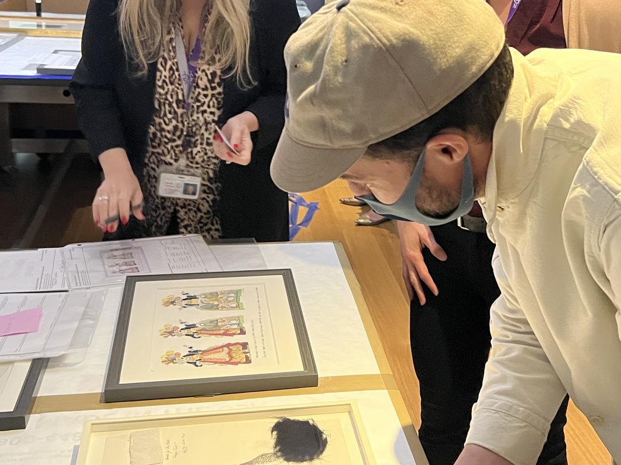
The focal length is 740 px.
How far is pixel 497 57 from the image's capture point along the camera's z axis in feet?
2.65

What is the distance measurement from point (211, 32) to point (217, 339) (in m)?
0.76

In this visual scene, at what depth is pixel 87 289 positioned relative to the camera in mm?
1422

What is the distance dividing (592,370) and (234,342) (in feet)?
1.89

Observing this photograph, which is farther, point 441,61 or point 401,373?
point 401,373

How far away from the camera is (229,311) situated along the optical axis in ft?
4.34

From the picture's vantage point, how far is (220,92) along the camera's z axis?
5.58 feet

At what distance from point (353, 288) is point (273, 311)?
7.7 inches

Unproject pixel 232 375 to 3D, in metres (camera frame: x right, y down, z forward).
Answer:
(-0.11, 0.21, 1.15)

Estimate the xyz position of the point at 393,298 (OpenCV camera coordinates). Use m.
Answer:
(0.33, 0.26, 2.92)

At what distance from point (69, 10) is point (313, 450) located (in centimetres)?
381

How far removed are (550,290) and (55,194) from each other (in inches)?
129

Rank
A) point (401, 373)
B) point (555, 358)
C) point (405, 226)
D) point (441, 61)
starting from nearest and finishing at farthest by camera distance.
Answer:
point (441, 61) < point (555, 358) < point (405, 226) < point (401, 373)

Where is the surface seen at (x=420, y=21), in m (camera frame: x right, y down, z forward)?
(0.11, -0.22, 0.75)

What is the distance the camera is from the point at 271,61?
1.73 meters

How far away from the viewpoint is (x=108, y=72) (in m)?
1.73

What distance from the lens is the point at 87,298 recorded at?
1389mm

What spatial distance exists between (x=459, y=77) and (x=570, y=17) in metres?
0.89

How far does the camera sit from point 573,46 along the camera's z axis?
5.01 ft

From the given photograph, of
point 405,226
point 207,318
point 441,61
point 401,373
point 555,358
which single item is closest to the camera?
point 441,61

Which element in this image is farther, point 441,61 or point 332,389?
point 332,389

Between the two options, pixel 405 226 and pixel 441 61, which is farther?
pixel 405 226

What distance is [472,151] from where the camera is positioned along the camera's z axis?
86 cm
